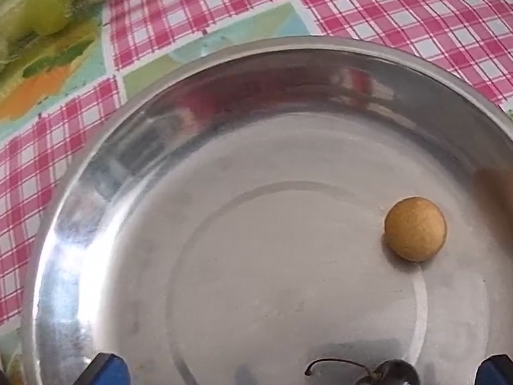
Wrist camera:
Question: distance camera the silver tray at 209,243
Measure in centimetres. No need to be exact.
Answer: 19 cm

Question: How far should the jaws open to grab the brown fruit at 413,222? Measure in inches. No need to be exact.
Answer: 1 in

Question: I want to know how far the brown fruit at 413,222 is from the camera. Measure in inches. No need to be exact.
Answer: 6 in

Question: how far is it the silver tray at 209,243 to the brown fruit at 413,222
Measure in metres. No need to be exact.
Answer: 0.09 m

